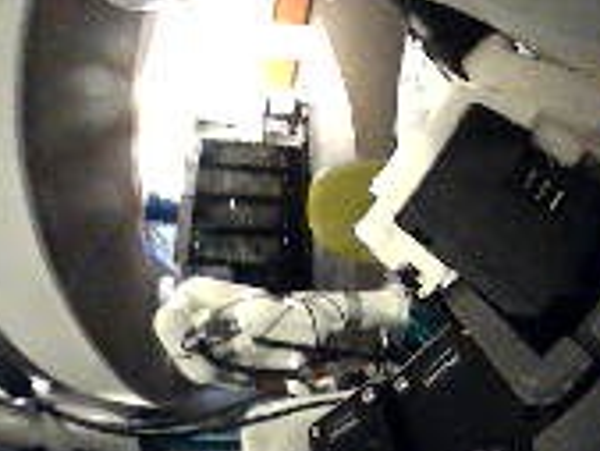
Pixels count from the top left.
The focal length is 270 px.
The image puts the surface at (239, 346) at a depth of 0.5m.
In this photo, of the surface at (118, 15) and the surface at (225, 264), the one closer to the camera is the surface at (118, 15).
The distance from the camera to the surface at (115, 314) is 2.4m.
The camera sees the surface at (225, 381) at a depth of 0.5m.
